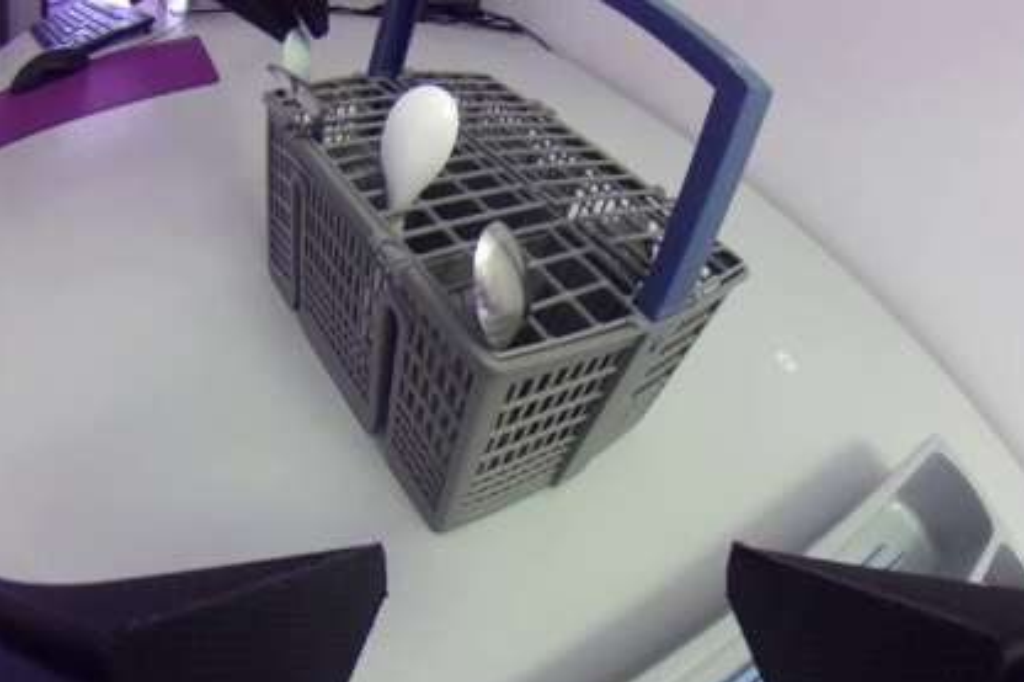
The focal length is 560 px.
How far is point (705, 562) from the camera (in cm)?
28.0
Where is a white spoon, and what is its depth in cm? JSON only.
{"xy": [414, 124], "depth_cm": 16.9}
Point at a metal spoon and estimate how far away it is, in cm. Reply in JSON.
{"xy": [496, 279], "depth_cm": 14.3}
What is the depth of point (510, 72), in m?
0.67
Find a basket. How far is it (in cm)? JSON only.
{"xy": [464, 370], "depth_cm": 17.3}
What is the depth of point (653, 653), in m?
0.24
